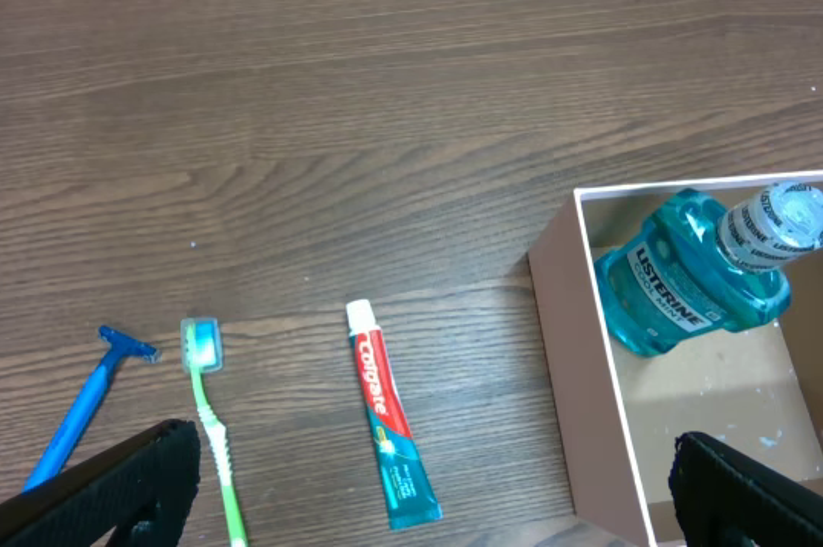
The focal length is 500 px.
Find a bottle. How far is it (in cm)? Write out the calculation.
Location: (692, 281)
Edges: (698, 192), (738, 330)
Size in the image = √((738 - 698)² + (330 - 192)²) = 144 px
Real size ≈ 7.2 cm
Depth = focal length · real size / size in the image = 500 · 7.2 / 144 = 25.0 cm
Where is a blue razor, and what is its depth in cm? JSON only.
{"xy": [123, 346], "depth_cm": 32.1}
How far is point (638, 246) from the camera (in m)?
0.275
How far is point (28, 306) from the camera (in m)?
0.335
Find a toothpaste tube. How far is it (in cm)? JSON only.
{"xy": [409, 495], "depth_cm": 30.4}
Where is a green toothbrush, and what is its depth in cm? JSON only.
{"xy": [198, 327], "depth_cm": 32.5}
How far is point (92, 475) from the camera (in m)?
0.069
